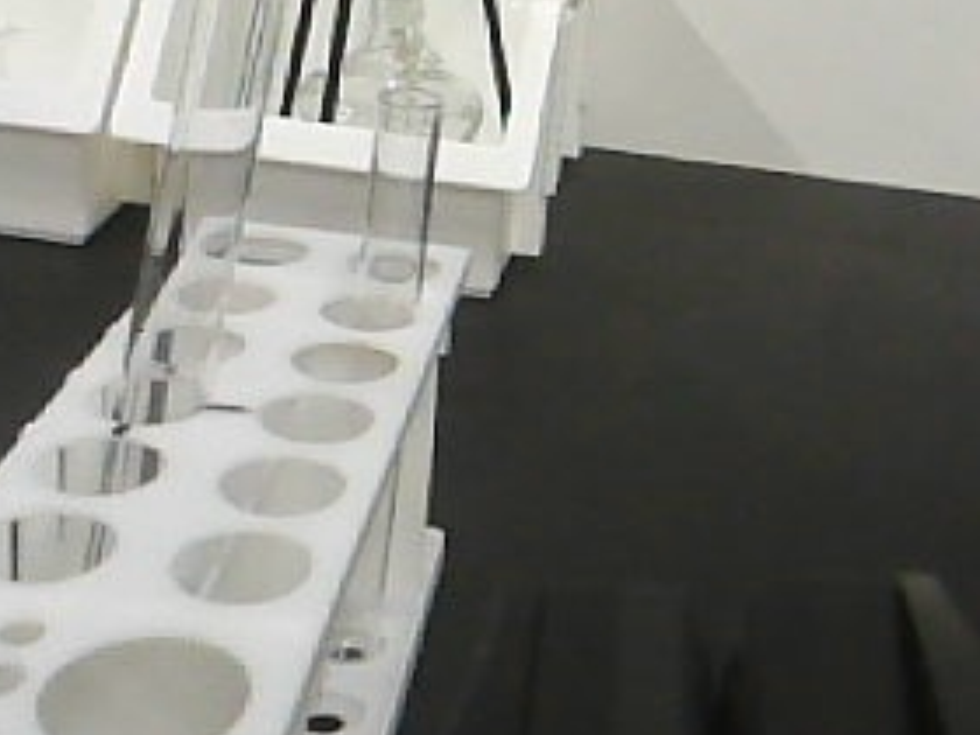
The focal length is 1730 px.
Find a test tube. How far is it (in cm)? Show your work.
Pixel: (225, 75)
Edges: (152, 195), (241, 211)
Size in pixels = √((241 - 152)² + (211 - 195)²) = 90 px
Actual size ≈ 1.7 cm
Distance = focal length × actual size / size in pixels = 1730 × 1.7 / 90 = 32.7 cm
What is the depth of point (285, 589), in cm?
30.6
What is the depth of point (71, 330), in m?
0.605
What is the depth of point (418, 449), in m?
0.435
